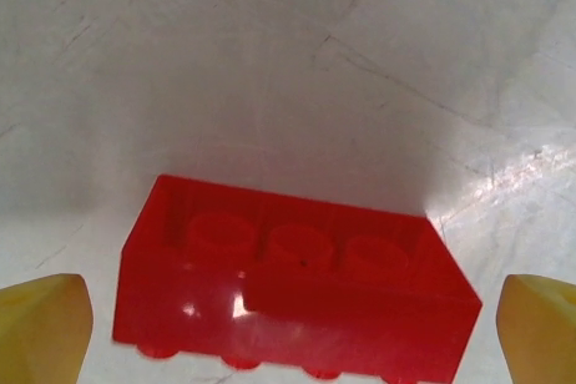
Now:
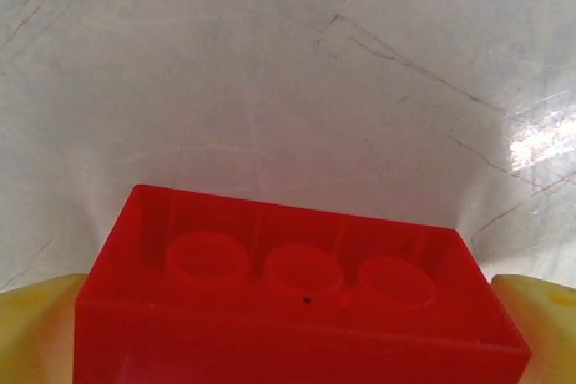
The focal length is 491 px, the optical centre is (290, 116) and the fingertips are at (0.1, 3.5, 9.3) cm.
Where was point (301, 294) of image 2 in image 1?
[299, 259]
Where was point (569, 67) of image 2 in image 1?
[517, 81]
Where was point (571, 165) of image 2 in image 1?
[523, 163]
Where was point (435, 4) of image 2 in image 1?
[408, 28]
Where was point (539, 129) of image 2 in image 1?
[494, 132]
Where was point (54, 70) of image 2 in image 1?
[97, 77]
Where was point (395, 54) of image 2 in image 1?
[376, 68]
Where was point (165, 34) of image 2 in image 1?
[190, 49]
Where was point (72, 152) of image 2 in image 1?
[107, 146]
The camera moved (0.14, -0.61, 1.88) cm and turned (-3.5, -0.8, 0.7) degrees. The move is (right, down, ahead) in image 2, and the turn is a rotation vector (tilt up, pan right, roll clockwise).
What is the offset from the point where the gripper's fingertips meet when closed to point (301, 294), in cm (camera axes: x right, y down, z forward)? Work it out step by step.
In image 1: (299, 259)
Lens distortion: small
With the camera's turn undone = (299, 259) rotated by (3.5, 0.8, -0.7) degrees = (307, 227)
Shift in y = 227 - 294 = -67 px
Pixels from centre = 227 - 116 = 111 px
Depth = (focal length · move down - pixels from centre · move ahead) / shift = (491 · (-0.61) - 111 · 1.88) / (-67) = (-299.51 - 208.68) / (-67) = -508.19 / (-67) = 7.6 cm
Right of the camera = (x - centre x) · depth / focal length = (301 - 290) · 7.6 / 491 = 0.2 cm
Down from the camera = (y - centre y) · depth / focal length = (294 - 116) · 7.6 / 491 = 2.8 cm
Offset = (right, down, depth) - fingertips = (0.2, 2.8, 7.6) - (0.1, 3.5, 9.3) = (0.1, -0.7, -1.7) cm
Is that point where the fingertips would close? maybe
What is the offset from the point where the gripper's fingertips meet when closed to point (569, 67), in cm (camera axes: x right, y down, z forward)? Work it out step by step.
In image 1: (517, 81)
Lens distortion: small
With the camera's turn undone = (517, 81) rotated by (3.5, 0.8, -0.7) degrees = (526, 47)
Shift in x = 526 - 569 = -43 px
Pixels from centre = 526 - 290 = 236 px
Depth = (focal length · move right - pixels from centre · move ahead) / shift = (491 · 0.14 - 236 · 1.88) / (-43) = (68.74 - 443.68) / (-43) = -374.94 / (-43) = 8.7 cm
Right of the camera = (x - centre x) · depth / focal length = (569 - 290) · 8.7 / 491 = 4.9 cm
Down from the camera = (y - centre y) · depth / focal length = (67 - 116) · 8.7 / 491 = -0.9 cm
Offset = (right, down, depth) - fingertips = (4.9, -0.9, 8.7) - (0.1, 3.5, 9.3) = (4.8, -4.4, -0.6) cm
Is that point where the fingertips would close? no
